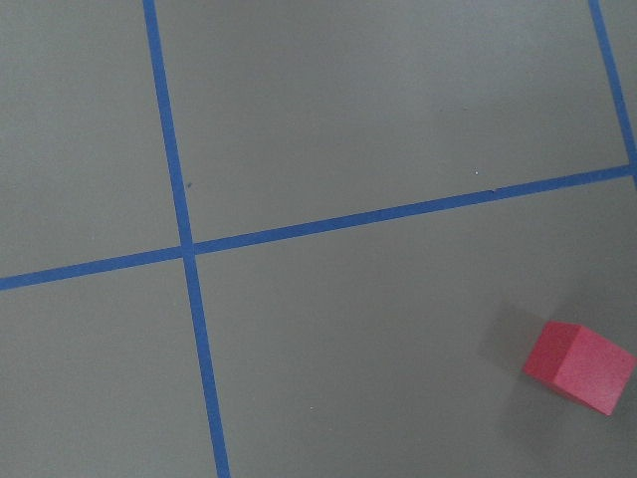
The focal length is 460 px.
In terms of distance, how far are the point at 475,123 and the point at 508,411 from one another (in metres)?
0.251

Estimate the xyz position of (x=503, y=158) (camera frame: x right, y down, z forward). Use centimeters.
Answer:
(16.5, -7.3, 41.2)

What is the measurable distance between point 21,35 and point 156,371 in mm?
319

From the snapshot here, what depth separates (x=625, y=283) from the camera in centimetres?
40.5

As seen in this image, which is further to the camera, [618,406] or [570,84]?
[570,84]

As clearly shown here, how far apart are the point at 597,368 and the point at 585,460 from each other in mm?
103

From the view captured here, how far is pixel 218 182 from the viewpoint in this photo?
0.400 metres

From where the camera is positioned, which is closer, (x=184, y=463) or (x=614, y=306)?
(x=184, y=463)

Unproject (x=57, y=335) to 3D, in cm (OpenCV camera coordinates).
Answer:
(-21.7, 7.8, 38.2)

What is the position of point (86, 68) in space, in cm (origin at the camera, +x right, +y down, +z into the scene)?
(-20.5, -15.2, 40.6)

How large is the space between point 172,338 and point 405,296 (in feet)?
0.655

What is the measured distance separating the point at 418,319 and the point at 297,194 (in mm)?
150

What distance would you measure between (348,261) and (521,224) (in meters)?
0.156

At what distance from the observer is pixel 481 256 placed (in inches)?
15.86

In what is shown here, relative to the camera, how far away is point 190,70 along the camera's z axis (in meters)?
0.409

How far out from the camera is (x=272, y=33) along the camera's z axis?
1.362 ft

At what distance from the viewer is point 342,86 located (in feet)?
1.355

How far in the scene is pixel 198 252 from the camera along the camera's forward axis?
0.394m

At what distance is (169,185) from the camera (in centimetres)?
39.8

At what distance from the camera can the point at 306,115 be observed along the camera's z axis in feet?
1.342

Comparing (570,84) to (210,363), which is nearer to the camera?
(210,363)
